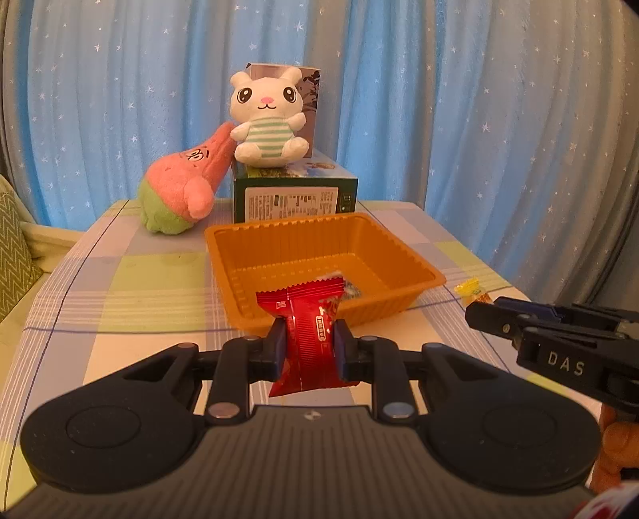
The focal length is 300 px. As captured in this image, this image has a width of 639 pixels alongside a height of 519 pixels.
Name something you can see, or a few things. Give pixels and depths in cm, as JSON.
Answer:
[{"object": "orange tray", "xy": [399, 255], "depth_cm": 43.2}, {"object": "red sweet", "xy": [309, 331], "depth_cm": 14.6}]

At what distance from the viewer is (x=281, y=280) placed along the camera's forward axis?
438 mm

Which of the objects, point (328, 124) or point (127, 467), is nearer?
point (127, 467)

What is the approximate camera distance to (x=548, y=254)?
89.6 cm

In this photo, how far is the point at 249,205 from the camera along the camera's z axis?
1.515 ft

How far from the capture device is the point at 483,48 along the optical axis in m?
0.600

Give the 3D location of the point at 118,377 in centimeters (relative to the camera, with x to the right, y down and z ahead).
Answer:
(-5.3, 3.4, 6.4)

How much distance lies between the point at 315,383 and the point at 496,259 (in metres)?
1.105

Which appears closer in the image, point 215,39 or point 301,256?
point 301,256

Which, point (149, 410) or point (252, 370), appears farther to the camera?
point (252, 370)

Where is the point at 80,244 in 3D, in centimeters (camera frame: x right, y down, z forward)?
(-44.2, -1.4, 44.7)

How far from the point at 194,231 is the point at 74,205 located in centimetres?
83.1

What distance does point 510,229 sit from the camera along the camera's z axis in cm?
90.9

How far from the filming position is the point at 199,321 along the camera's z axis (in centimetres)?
35.2

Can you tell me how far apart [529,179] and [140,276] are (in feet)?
3.677

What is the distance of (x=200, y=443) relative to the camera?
0.047m

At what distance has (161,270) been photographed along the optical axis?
424 mm

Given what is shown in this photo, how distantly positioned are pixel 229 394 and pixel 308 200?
0.436 m
